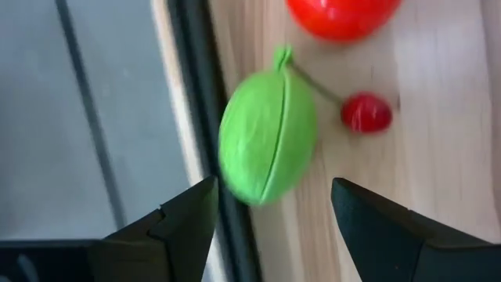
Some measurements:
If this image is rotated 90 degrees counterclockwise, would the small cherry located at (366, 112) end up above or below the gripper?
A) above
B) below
A
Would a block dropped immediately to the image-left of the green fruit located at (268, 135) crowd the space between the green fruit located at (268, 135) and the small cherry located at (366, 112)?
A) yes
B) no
B
